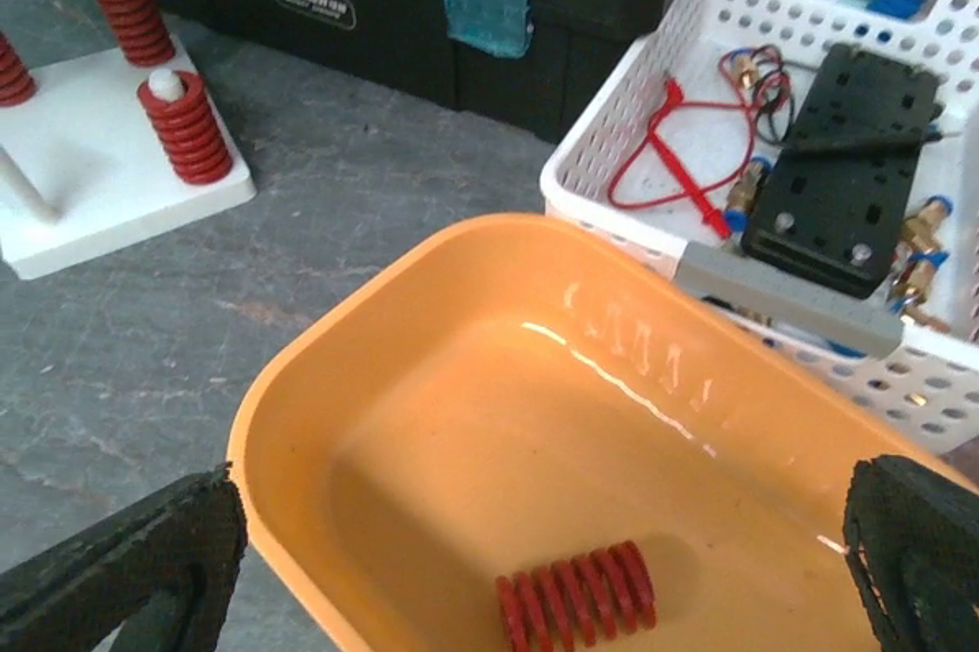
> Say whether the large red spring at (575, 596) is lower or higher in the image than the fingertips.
Lower
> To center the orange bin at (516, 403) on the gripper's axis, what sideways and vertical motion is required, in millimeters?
6 to the left, then 103 down
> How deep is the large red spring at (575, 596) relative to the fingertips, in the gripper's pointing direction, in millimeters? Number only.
69
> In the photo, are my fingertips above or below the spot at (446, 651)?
Above
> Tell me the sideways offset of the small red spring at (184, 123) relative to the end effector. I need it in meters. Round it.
0.17 to the left
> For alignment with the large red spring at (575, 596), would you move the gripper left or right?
right
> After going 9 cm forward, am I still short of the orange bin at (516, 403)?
Yep
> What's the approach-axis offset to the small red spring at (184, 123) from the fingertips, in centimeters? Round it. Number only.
23
